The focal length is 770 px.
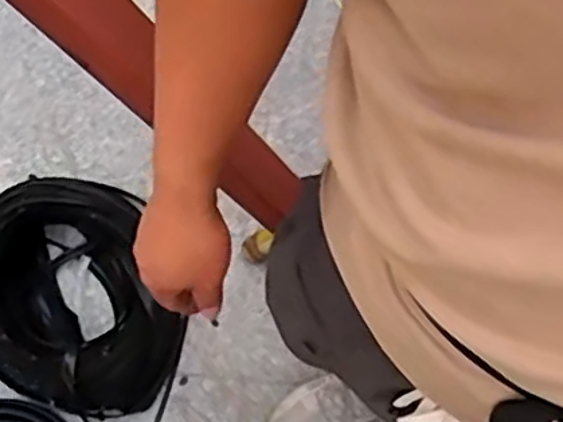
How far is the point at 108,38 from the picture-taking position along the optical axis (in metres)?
0.691

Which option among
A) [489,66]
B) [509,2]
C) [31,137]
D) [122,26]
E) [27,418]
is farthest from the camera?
[31,137]

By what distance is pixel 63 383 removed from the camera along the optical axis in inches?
50.73

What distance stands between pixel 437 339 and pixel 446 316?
0.067 m

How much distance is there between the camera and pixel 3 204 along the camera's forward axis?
1440 mm

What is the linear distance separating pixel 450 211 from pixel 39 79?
154.3 centimetres

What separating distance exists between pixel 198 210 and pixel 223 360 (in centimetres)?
90.7

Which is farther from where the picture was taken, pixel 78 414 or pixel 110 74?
pixel 78 414

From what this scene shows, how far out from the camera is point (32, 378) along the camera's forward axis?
1.326 meters

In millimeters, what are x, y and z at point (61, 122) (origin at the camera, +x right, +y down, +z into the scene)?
(-480, -192, 1654)

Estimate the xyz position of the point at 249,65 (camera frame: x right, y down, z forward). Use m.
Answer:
(-0.022, -0.097, 0.515)

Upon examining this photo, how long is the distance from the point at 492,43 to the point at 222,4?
24.9 cm

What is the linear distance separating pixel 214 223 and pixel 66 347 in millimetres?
826

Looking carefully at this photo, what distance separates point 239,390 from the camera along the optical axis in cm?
142.8

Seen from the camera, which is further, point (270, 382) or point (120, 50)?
point (270, 382)

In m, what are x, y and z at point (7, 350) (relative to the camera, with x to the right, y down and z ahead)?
(-0.497, 0.252, 1.362)

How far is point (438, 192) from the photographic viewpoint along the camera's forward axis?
343 millimetres

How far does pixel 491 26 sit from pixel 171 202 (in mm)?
350

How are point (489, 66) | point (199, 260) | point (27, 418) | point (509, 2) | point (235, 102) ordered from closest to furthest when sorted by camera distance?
point (509, 2)
point (489, 66)
point (235, 102)
point (199, 260)
point (27, 418)

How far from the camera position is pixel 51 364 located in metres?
1.325

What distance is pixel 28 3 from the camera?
0.630 metres

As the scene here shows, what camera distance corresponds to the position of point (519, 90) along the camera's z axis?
10.89 inches
